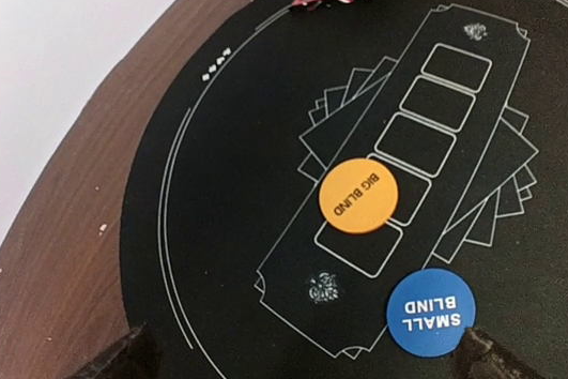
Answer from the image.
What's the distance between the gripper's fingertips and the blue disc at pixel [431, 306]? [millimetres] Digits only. 110
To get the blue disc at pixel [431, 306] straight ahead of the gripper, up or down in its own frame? down
